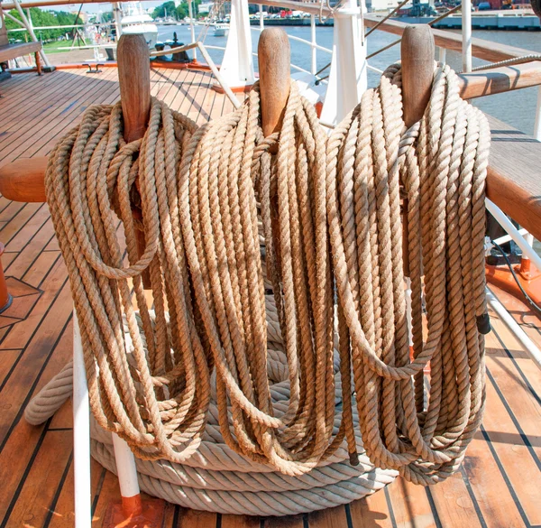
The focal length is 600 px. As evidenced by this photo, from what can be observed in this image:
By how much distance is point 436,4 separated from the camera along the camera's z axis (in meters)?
30.1

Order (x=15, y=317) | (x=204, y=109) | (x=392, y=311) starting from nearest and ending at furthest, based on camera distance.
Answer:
(x=392, y=311), (x=15, y=317), (x=204, y=109)

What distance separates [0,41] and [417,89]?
7495 millimetres

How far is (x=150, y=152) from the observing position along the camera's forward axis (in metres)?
1.17

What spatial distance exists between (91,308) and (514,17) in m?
33.2

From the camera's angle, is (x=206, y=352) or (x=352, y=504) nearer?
(x=206, y=352)

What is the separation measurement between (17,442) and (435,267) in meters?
1.41

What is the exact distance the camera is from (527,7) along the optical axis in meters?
29.5

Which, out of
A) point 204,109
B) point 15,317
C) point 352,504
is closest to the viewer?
point 352,504

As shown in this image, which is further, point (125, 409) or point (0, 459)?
point (0, 459)

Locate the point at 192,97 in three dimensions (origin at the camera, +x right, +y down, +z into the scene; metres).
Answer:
(-0.74, -1.58, 5.68)

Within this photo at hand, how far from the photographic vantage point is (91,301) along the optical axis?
1.22m

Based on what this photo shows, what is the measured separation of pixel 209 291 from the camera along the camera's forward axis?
121 centimetres

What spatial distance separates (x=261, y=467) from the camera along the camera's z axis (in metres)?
1.53

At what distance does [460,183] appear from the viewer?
3.45 ft

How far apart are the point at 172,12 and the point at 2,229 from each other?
63.8 metres

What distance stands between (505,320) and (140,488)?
1073 mm

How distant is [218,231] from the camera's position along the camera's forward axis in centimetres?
117

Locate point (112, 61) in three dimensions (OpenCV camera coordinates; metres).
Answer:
(-2.17, -2.77, 8.18)

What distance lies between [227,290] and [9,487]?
3.25 feet

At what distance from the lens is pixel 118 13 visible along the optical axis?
6953 mm

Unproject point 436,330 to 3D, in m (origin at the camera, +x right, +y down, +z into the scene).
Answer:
(0.32, 0.13, 1.14)

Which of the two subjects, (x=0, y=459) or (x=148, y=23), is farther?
(x=148, y=23)
